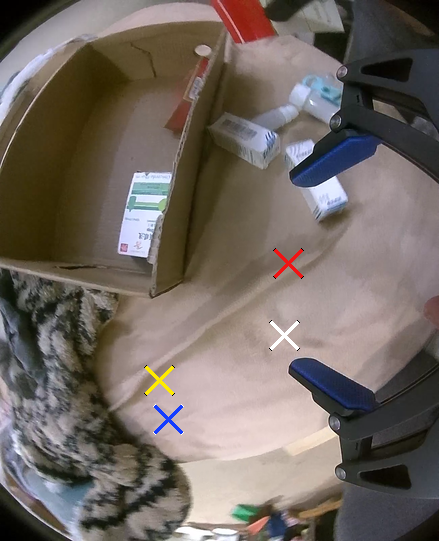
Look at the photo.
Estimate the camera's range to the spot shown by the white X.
Roughly 14.9 centimetres.
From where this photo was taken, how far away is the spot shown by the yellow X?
I'd say 16.5 centimetres.
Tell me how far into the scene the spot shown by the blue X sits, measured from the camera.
Its depth is about 16.2 centimetres.
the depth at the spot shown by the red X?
Close to 15.0 centimetres.
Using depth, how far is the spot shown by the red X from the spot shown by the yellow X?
It comes to 15.4 centimetres.
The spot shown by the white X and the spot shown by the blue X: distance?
Roughly 14.7 centimetres in a straight line.
